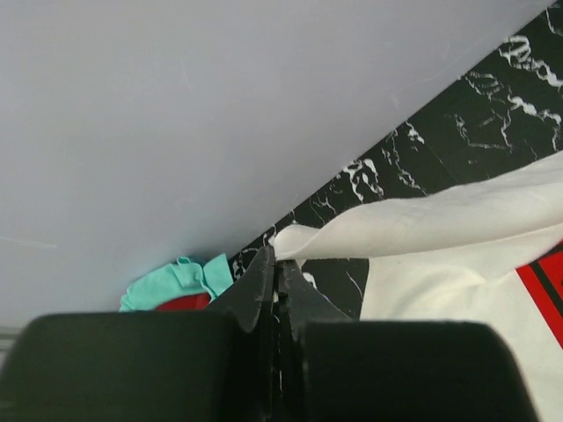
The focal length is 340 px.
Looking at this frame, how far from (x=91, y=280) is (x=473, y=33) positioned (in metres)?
0.573

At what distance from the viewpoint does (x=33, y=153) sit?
31.5 cm

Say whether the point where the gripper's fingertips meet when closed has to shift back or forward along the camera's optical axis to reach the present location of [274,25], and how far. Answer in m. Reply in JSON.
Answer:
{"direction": "forward", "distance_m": 0.146}

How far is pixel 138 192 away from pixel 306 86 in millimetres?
221

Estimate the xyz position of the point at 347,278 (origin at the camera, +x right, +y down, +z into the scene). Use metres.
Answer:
(0.078, 0.077, 0.411)

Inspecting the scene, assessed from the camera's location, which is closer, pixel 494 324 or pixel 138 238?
pixel 494 324

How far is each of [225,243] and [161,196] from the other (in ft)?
0.478

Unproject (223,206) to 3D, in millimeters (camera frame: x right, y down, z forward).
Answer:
(-78, -11, 456)

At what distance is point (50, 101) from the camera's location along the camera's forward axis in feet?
0.935

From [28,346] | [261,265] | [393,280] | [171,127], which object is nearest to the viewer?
[28,346]

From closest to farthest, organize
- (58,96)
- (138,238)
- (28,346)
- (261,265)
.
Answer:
(28,346)
(261,265)
(58,96)
(138,238)

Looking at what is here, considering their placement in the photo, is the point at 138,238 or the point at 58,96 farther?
the point at 138,238

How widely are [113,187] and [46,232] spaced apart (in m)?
0.104

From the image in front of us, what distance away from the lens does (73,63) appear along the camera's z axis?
0.881 feet

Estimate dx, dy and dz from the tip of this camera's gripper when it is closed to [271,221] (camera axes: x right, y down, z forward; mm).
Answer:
(-15, -9, 363)

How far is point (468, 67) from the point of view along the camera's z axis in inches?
15.57

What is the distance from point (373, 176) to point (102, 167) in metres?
0.312

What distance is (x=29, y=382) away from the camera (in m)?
0.030

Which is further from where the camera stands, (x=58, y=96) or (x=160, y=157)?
(x=160, y=157)

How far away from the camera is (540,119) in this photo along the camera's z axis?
1.086 ft

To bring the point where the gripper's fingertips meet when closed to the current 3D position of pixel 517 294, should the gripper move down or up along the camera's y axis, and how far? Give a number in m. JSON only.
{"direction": "down", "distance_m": 0.050}

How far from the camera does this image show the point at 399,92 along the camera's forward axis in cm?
39.7

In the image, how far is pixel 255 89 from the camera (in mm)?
337

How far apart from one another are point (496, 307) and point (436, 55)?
267 mm

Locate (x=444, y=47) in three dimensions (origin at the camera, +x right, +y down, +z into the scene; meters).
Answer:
(0.175, -0.180, 0.368)

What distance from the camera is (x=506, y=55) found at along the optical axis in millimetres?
374

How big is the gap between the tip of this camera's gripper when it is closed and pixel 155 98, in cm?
23.5
